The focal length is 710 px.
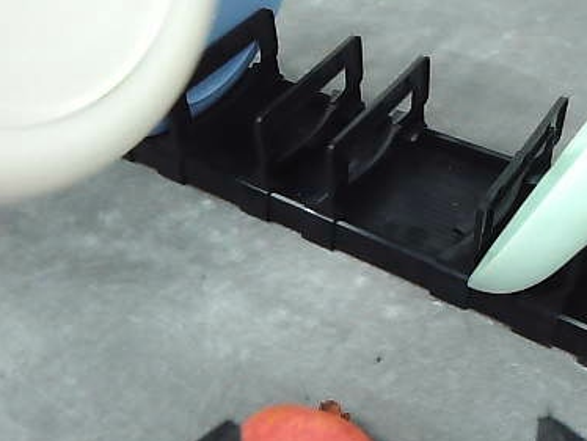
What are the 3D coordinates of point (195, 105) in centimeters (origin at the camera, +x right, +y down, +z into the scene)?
(-6.3, -7.5, 48.8)

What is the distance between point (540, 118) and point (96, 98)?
0.32m

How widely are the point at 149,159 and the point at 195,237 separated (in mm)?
81

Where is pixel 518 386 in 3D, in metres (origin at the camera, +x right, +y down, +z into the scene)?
(0.114, 0.085, 0.346)

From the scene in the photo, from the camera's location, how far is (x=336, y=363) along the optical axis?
1.227ft

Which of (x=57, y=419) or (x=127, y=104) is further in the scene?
(x=57, y=419)

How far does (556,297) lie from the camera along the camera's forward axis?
345 millimetres

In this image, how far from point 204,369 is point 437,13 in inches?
15.12

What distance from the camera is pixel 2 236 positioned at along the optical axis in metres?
0.48

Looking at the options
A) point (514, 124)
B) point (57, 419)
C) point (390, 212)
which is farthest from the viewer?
point (514, 124)

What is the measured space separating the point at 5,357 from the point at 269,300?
14.6cm

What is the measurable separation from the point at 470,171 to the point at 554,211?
20.4cm

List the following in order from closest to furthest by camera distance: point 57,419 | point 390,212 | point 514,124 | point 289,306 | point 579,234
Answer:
point 579,234 < point 57,419 < point 289,306 < point 390,212 < point 514,124

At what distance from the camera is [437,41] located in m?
0.58

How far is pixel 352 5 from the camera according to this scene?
63.9 centimetres

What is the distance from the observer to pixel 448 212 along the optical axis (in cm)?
43.5

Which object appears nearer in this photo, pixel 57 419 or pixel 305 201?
pixel 57 419

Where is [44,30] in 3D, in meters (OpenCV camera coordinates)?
(-0.095, -0.073, 0.297)

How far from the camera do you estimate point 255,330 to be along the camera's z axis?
39.8cm

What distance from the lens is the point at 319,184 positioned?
457 millimetres

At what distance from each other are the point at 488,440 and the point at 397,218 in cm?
15.6

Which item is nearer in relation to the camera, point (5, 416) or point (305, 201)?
point (5, 416)

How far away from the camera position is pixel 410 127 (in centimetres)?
46.6
